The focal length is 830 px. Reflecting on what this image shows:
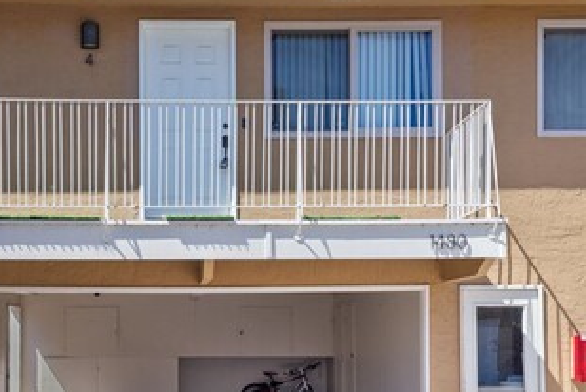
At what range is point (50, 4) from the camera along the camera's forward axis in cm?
865

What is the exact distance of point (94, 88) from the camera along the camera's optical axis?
869cm

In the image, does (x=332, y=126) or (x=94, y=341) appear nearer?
(x=332, y=126)

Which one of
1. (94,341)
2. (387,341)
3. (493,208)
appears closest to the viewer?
(493,208)

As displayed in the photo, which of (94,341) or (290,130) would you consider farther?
(94,341)

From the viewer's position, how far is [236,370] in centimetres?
1470

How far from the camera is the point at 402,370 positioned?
10319mm

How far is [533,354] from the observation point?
8778 millimetres

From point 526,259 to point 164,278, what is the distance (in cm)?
379

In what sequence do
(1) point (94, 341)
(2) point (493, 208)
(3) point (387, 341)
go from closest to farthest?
(2) point (493, 208) → (3) point (387, 341) → (1) point (94, 341)

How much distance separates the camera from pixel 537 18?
924cm

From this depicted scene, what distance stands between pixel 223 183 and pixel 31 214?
2.04 m

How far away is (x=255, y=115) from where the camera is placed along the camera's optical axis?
29.1 feet

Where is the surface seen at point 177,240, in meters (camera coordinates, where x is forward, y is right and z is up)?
(7.49, -1.05, -0.41)

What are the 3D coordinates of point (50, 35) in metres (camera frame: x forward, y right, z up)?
(8.67, -2.58, 1.71)

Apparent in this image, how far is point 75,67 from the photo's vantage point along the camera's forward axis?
8684mm

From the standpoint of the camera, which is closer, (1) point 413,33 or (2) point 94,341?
(1) point 413,33

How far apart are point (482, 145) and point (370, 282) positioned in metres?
1.81

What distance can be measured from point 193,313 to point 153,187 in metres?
5.95

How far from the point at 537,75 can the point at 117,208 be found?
466cm

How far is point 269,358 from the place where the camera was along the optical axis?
48.1 ft

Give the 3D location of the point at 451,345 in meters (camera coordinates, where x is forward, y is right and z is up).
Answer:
(8.84, 1.65, -1.57)

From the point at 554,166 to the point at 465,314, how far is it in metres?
1.83
